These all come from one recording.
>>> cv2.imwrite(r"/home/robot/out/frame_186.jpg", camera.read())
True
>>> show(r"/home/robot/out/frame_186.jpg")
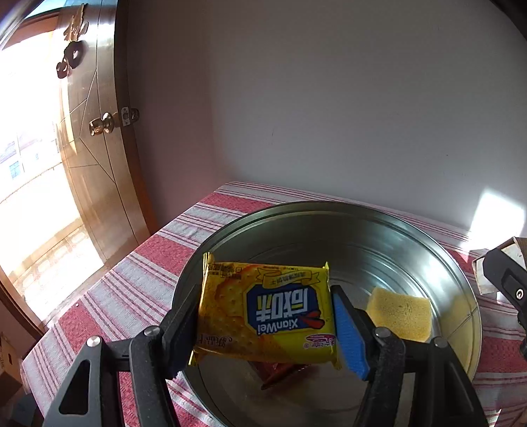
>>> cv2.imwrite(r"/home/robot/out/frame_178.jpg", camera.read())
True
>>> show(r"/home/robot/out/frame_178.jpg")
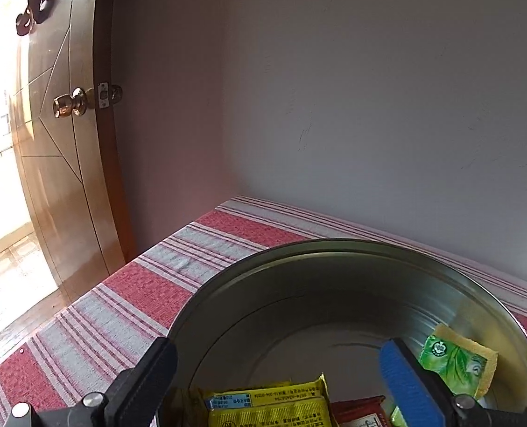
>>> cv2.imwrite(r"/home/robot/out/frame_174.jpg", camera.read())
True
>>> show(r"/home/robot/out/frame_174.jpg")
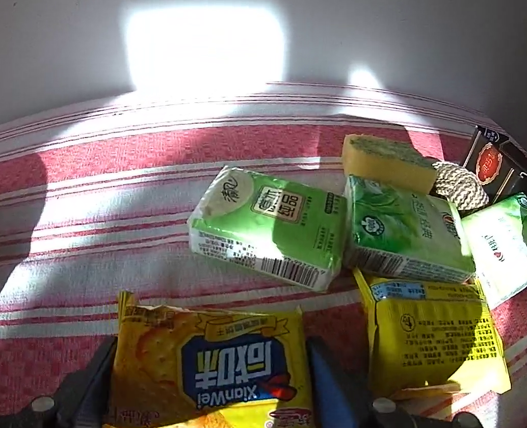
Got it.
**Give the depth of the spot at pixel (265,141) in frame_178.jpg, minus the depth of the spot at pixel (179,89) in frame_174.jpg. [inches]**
7.2 inches

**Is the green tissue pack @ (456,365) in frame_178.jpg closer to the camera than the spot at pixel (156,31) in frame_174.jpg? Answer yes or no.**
yes

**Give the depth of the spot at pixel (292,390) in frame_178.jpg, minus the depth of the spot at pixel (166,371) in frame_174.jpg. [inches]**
2.2 inches

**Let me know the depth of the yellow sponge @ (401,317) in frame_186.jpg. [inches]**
5.9 inches

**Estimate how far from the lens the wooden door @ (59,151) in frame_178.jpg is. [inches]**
24.4 inches

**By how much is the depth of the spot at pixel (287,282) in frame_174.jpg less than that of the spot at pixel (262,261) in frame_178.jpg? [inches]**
3.9 inches

